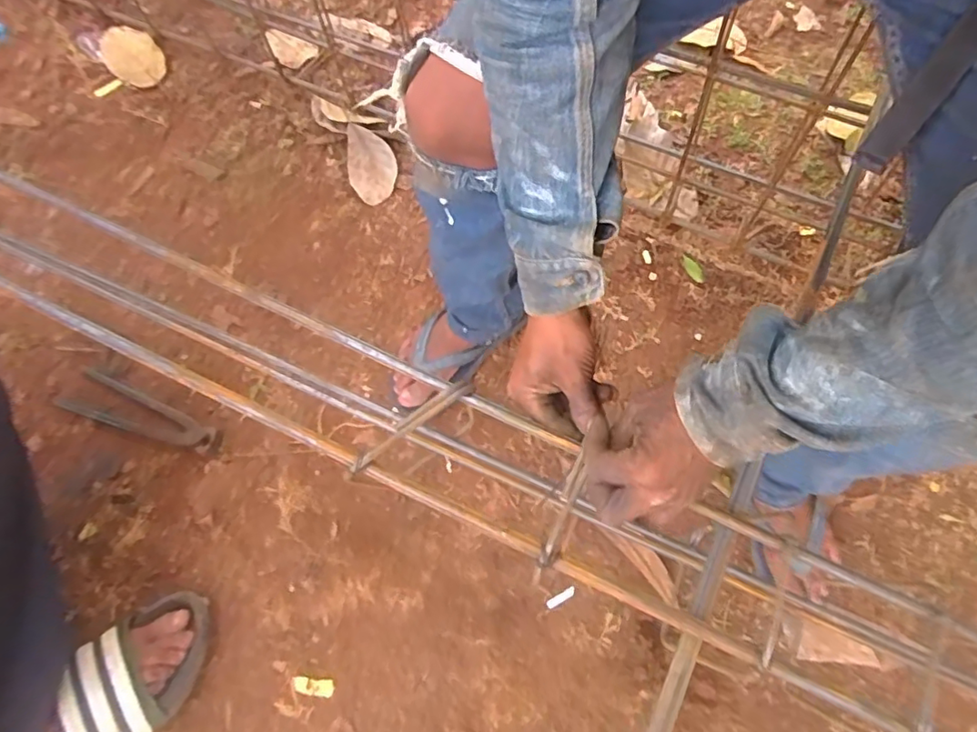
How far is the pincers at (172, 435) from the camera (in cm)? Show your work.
Edges: (85, 377), (216, 431)
True size ≈ 19.5 cm
Size in pixels = √((216 - 85)² + (431 - 377)²) = 142 px
Focal length ≈ 570 px
Depth = focal length × true size / size in pixels = 570 × 19.5 / 142 = 78.3 cm
